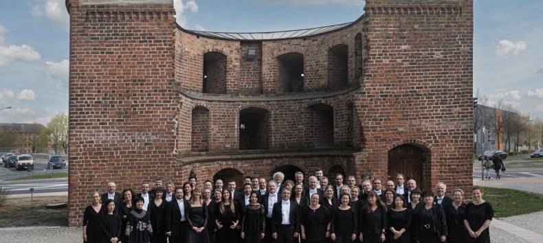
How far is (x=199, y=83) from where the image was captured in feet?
48.6

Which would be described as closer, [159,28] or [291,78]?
[159,28]

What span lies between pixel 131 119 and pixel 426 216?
307 inches

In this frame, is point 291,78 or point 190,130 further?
point 291,78

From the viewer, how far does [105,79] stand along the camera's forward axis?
1082cm

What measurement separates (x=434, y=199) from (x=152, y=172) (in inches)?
278

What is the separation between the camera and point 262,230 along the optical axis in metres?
6.91

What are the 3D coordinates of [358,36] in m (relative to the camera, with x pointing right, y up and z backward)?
(2.84, 2.79, -13.26)

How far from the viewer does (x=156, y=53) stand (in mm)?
10984

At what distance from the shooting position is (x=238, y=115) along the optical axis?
14.8 meters

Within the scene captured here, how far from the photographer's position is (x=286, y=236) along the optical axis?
6.81 meters

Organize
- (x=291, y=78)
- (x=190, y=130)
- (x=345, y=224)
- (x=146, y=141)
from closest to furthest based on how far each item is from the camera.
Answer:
(x=345, y=224) < (x=146, y=141) < (x=190, y=130) < (x=291, y=78)

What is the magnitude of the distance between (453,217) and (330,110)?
866 centimetres

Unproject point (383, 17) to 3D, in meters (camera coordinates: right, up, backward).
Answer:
(3.20, 2.97, -11.57)

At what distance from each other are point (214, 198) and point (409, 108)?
6.84 meters

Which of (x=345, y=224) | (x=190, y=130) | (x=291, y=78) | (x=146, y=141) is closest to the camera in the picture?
(x=345, y=224)

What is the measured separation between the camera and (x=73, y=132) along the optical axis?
34.9 feet

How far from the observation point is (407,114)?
1154cm

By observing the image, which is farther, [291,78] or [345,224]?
[291,78]

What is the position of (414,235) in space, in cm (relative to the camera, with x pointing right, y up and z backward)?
(229, -183, -652)

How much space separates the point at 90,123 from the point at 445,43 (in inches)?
394

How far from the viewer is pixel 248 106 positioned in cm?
1481

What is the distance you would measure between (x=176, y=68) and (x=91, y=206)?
773 cm
